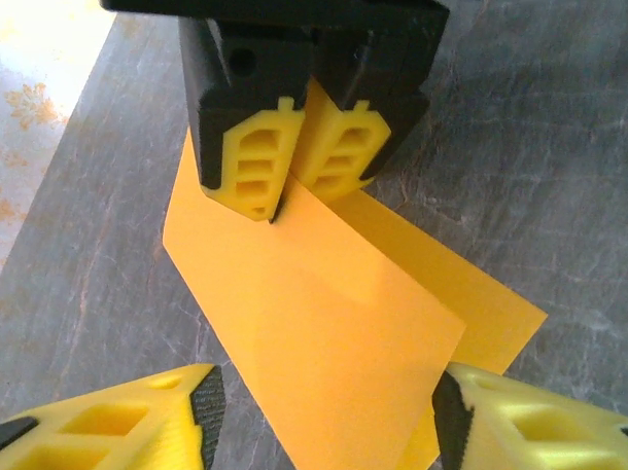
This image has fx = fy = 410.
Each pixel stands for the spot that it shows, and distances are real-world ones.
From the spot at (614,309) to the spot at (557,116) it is 2.2 inches.
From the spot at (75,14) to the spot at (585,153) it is 21.7 inches.
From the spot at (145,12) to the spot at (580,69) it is 4.7 inches.
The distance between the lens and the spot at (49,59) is 18.6 inches.
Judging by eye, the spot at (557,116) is 4.7 inches from the camera.
